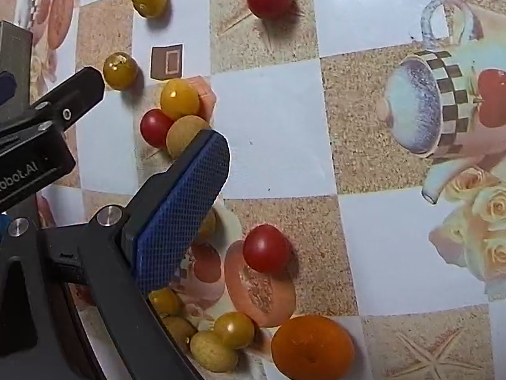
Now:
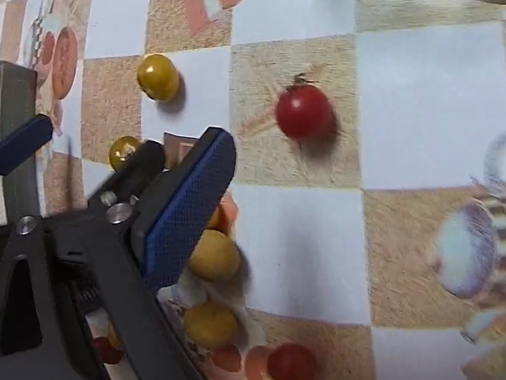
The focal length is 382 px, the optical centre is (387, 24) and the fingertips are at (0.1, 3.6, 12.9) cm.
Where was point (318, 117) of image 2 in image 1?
out of view
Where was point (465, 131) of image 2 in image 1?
[401, 1]
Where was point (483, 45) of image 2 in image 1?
out of view
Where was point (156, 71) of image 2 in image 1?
out of view
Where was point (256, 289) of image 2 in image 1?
[232, 172]
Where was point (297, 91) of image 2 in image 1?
out of view
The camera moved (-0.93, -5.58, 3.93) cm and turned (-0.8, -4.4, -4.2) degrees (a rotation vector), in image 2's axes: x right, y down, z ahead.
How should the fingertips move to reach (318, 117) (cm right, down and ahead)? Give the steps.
Same point in image 1: out of view, so can't triangulate
Depth by eye: about 14.3 cm
Right of the camera: about -2.7 cm
Down from the camera: about 3.6 cm
From the fingertips = (right, down, depth) - fingertips = (-2.7, 3.6, 14.3) - (0.1, 3.6, 12.9) = (-2.8, 0.0, 1.4) cm
Between the fingers? maybe
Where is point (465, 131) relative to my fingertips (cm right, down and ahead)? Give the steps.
Same point in image 1: (401, 1)
Lens distortion: small
Without the rotation = (401, 1) rotated by (0.8, 4.4, 4.2) degrees = (432, -2)
Shift in y = -2 - 131 = -133 px
Pixels from centre = -2 - 24 = -26 px
Depth = (focal length * move down - pixels from centre * move ahead) / shift = (382 * (-5.58) - (-26) * 3.93) / (-133) = (-2131.56 - (-102.18)) / (-133) = -2029.38 / (-133) = 15.3 cm
Right of the camera: about 3.2 cm
Down from the camera: about 4.5 cm
From the fingertips = (right, down, depth) - fingertips = (3.2, 4.5, 15.3) - (0.1, 3.6, 12.9) = (3.1, 0.9, 2.4) cm
Between the fingers? no
